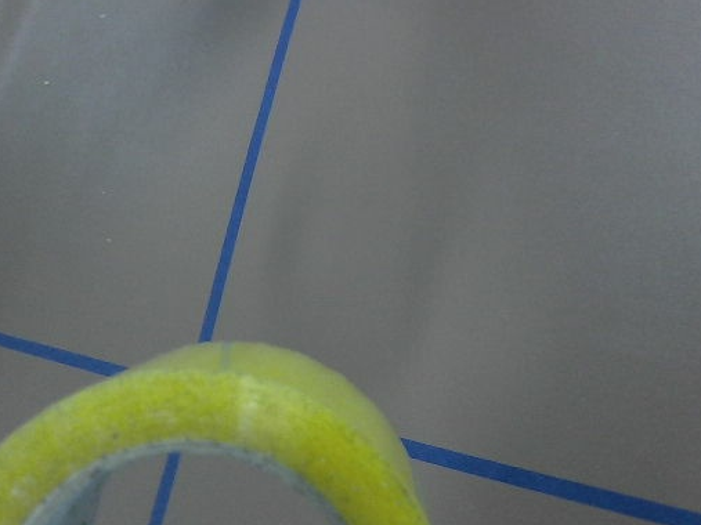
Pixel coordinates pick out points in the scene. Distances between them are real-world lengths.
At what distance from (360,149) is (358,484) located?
14.55 inches

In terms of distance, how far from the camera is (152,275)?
49.1 centimetres

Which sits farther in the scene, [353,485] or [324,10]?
[324,10]

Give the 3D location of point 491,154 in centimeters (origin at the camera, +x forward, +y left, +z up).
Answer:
(42.2, -9.4, 7.2)

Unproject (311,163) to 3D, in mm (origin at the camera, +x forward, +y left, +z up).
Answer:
(469, 29, 73)

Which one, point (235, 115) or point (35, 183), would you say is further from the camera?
point (35, 183)

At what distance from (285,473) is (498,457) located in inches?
11.34

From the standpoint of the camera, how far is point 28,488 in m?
0.108

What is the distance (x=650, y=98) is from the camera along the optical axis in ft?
1.295

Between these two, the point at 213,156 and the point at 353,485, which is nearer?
the point at 353,485

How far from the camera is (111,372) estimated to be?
48.1 cm

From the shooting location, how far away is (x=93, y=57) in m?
0.585

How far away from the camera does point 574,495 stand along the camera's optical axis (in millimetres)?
351

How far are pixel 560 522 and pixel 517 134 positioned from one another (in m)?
0.235

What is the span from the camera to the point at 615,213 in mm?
383

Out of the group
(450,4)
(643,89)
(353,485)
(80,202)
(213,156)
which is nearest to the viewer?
(353,485)

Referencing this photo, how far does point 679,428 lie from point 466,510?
0.404 ft

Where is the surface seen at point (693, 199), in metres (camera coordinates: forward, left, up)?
(0.370, -0.199, 0.037)

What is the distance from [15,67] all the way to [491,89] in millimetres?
472

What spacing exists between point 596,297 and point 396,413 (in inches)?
5.46

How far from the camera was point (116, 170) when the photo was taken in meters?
0.535

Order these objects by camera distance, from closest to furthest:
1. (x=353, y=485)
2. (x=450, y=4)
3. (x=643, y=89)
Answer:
(x=353, y=485) → (x=643, y=89) → (x=450, y=4)

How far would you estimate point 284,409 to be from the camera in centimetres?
10.8
